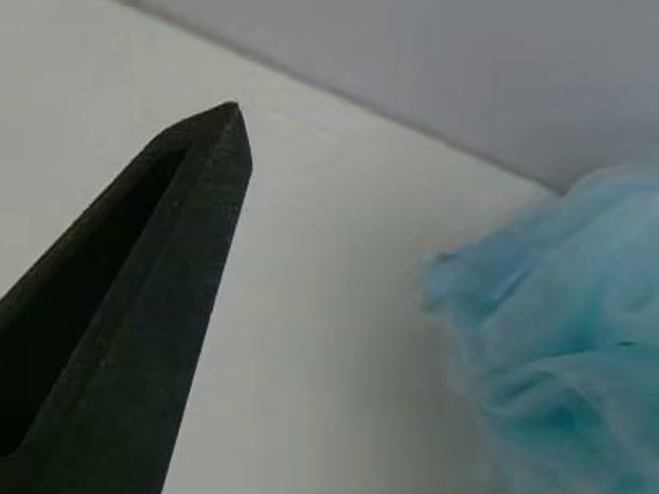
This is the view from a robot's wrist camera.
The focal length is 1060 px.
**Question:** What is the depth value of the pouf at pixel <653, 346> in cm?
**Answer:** Roughly 33.7 cm.

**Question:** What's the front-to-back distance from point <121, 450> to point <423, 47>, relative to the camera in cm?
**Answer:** Something like 34.3 cm.

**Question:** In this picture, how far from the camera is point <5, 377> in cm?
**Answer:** Approximately 9.5 cm.

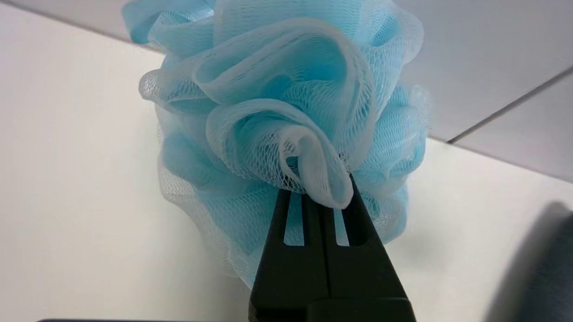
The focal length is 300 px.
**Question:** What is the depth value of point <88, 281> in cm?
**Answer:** Roughly 23.5 cm.

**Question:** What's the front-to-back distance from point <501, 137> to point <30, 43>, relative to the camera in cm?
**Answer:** Something like 6.6 cm.

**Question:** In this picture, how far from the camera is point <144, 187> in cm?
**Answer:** Approximately 26.1 cm.

